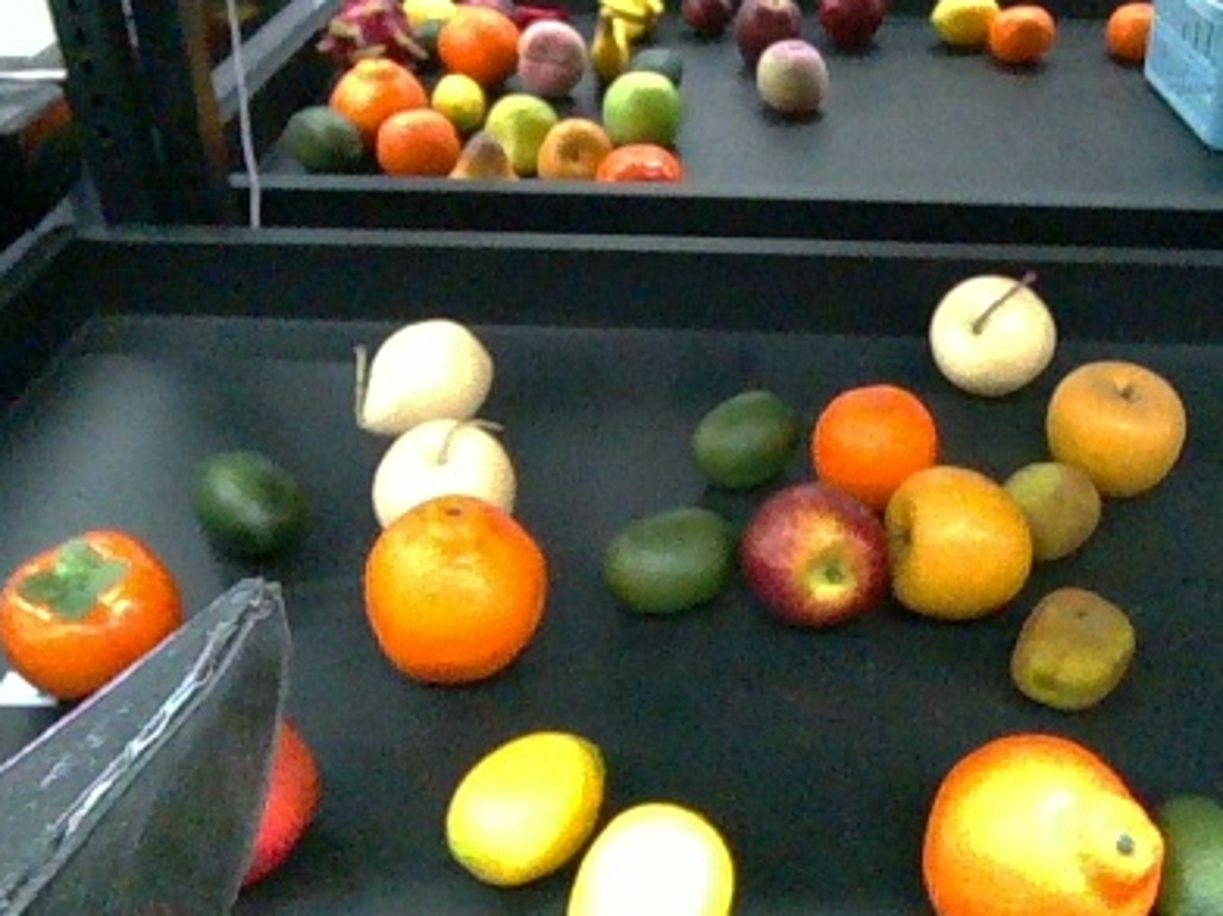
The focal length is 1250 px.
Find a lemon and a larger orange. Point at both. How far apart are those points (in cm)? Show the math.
Lemon: at (655, 911), depth ≈ 51.1 cm
Larger orange: at (1043, 855), depth ≈ 50.2 cm
Difference across the image ≈ 15.9 cm
Depth difference = 51.1 - 50.2 = 0.9 cm
Distance = sqrt(difference across the image^2 + depth difference^2) = sqrt(15.9^2 + 0.9^2) = 15.9 cm
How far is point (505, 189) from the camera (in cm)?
112.6
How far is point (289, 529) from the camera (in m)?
0.759
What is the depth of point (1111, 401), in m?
0.806
